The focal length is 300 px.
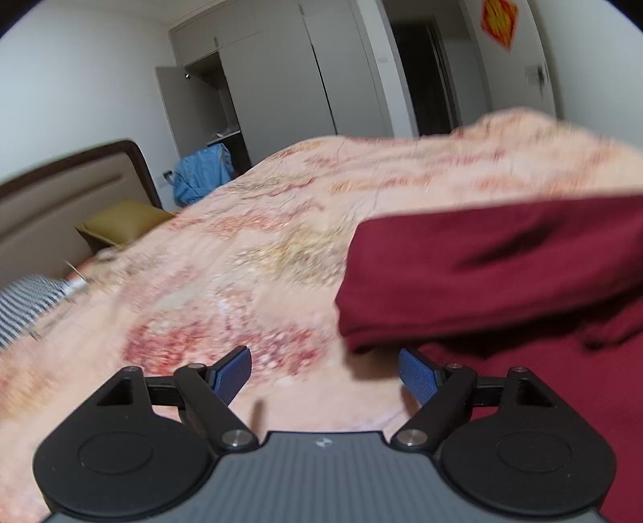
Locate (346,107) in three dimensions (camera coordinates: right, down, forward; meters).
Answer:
(0.178, -1.449, 2.233)

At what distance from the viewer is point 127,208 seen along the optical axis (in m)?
1.241

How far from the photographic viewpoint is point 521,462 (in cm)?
4.4

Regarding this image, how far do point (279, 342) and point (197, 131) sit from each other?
292.3cm

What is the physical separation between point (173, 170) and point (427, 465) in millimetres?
2618

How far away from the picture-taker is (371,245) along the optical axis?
0.225 m

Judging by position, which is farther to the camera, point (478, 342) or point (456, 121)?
point (456, 121)

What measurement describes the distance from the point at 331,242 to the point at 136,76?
8.324 ft

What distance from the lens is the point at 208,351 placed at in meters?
0.236

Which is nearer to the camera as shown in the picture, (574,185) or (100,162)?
(574,185)

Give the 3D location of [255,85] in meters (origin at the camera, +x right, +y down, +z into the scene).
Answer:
(-0.619, -1.708, 2.190)

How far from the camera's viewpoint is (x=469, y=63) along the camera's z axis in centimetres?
263.0

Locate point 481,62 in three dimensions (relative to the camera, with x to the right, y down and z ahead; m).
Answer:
(1.397, -1.928, 1.864)

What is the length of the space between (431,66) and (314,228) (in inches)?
161.36

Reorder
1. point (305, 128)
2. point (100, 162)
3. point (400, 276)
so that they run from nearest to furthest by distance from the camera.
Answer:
1. point (400, 276)
2. point (100, 162)
3. point (305, 128)

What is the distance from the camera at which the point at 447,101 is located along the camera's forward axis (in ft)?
10.729

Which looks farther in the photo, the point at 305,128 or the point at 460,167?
the point at 305,128

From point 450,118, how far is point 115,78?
3873 mm

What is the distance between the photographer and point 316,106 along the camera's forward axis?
2249 millimetres

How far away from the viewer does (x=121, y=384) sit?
7.7 cm

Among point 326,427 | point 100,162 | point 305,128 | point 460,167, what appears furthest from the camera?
point 305,128

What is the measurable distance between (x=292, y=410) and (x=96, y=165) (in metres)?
1.755

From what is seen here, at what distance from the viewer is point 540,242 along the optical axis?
0.167 metres
